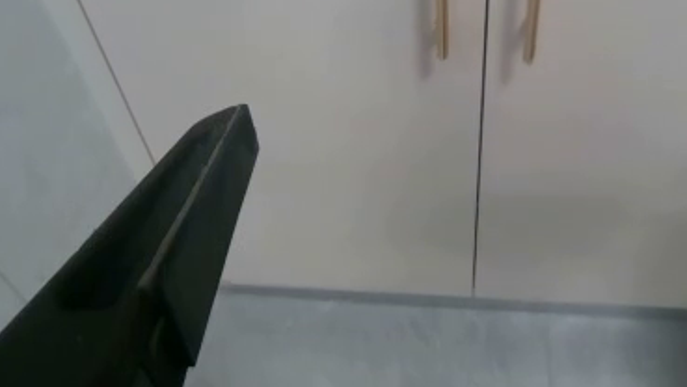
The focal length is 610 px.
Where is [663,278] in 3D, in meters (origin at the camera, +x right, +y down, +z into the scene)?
(0.440, 0.118, 0.791)

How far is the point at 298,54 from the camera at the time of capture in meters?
0.603

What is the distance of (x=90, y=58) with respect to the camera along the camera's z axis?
65.3 centimetres

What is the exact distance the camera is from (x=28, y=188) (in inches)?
25.17

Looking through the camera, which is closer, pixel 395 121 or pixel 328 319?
pixel 395 121

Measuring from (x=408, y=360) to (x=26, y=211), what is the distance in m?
0.571

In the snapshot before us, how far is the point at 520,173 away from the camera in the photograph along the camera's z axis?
2.237 ft

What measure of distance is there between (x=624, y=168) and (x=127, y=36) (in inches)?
21.46

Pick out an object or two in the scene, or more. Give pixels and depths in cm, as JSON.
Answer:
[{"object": "cabinet doors", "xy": [486, 30], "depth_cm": 54.6}]

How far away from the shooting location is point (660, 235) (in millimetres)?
726

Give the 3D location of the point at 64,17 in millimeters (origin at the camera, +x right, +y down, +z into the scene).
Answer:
(-269, -173, 620)

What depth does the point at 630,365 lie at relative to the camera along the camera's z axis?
899mm

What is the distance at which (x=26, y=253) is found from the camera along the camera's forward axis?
649mm

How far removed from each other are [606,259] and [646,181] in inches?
6.17

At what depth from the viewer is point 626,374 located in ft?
2.926

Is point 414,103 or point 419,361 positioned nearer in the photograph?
point 414,103

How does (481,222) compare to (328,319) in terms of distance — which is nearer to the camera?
(481,222)

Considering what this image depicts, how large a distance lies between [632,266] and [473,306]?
289 millimetres
